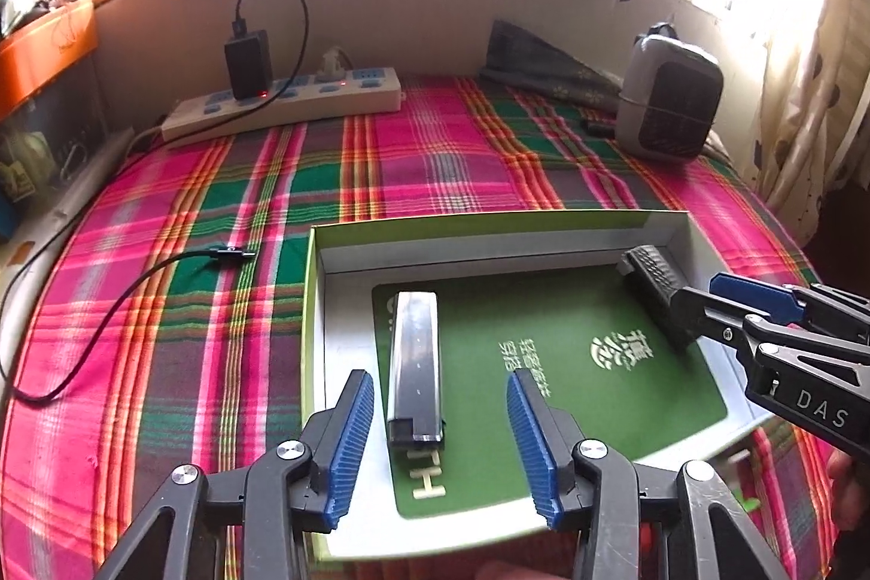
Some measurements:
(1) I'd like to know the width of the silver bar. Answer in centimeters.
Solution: Roughly 2.1 cm.
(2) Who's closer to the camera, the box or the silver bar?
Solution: It's the silver bar.
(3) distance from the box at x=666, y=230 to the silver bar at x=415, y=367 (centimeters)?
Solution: The distance is about 19.3 cm.
